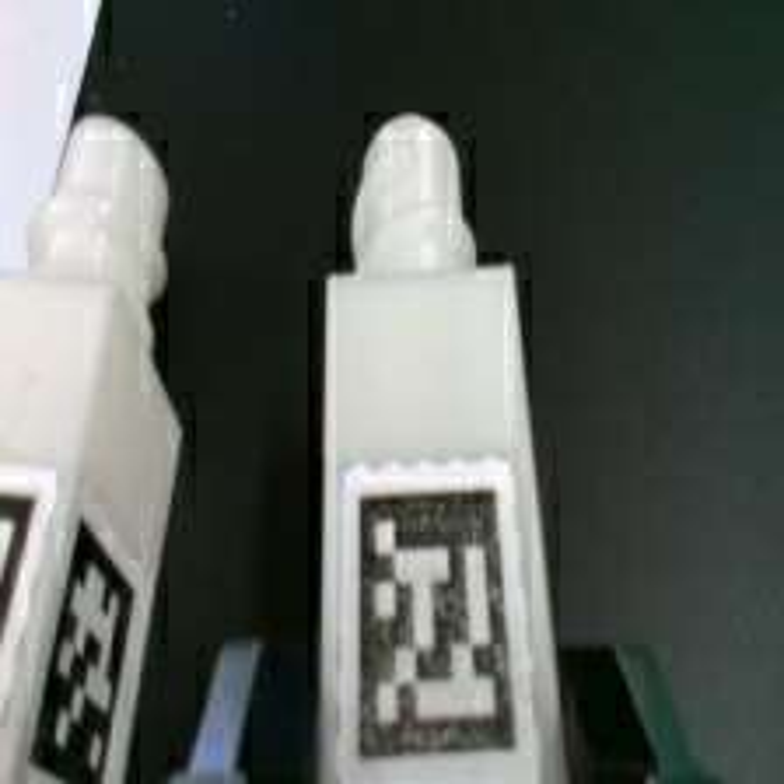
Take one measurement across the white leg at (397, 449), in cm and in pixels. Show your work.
Physical size ~ 3.0 cm
Edges: (323, 449), (530, 449)
Size in pixels = 530 - 323 = 207 px
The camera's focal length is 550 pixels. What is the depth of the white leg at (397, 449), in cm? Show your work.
Distance = focal length * physical size / size in pixels = 550 * 3.0 / 207 = 8.0 cm
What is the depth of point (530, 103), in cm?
14.4
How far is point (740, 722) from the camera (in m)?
0.098
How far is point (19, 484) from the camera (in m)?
0.078
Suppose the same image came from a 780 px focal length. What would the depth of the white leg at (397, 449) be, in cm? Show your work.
Distance = focal length * physical size / size in pixels = 780 * 3.0 / 207 = 11.3 cm
